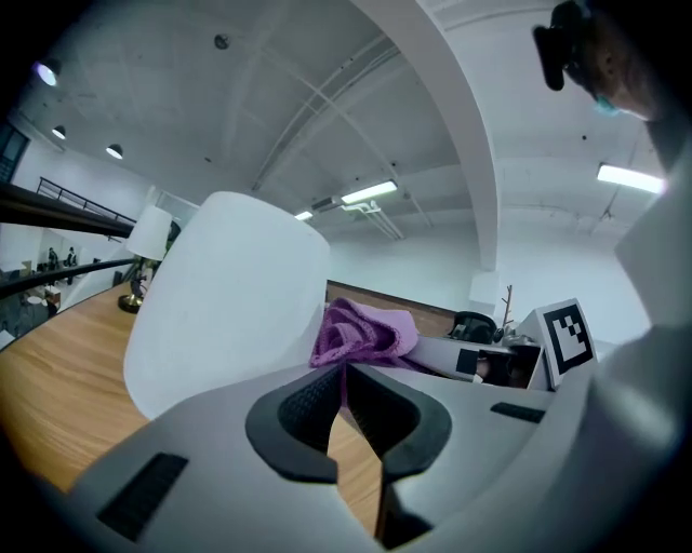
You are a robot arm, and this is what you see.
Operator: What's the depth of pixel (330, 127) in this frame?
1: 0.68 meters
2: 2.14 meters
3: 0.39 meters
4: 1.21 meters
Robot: 2: 2.14 meters
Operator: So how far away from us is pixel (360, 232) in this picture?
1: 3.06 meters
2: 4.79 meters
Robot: 2: 4.79 meters
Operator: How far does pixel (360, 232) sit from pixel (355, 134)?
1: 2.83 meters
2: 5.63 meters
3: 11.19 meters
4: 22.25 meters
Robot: 1: 2.83 meters
